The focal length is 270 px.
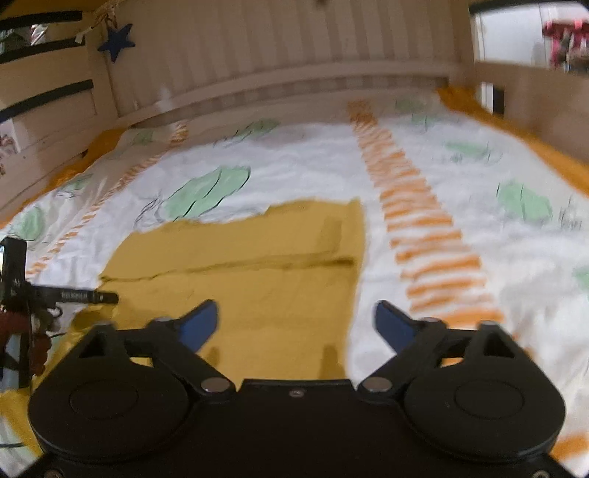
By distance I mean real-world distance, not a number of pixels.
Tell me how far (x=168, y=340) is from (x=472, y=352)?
0.304 ft

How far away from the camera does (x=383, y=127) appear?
0.729m

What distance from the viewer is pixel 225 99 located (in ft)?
3.774

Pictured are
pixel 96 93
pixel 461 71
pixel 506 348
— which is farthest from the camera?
pixel 96 93

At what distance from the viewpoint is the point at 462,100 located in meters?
0.826

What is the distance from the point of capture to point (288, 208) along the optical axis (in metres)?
0.420

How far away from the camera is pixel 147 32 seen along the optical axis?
3.080 ft

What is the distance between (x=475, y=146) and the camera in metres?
0.515

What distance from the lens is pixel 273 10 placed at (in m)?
0.893

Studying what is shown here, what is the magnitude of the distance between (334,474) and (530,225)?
1.322 ft

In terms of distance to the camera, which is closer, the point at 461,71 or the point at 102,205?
the point at 102,205

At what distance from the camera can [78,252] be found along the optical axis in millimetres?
457

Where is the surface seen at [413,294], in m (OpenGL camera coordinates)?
(0.112, -0.051, -0.246)

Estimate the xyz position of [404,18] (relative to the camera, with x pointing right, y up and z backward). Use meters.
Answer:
(0.466, 0.983, -0.846)

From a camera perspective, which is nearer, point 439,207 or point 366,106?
point 439,207

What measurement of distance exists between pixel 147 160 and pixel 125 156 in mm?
109

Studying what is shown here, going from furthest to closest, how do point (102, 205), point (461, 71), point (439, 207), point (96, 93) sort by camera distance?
point (96, 93) → point (461, 71) → point (102, 205) → point (439, 207)

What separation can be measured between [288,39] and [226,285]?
1161mm

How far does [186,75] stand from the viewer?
3.576 ft

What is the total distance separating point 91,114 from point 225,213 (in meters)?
1.244

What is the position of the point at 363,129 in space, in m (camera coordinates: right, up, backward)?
(0.194, 0.336, -0.760)

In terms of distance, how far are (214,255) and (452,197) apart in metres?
0.360
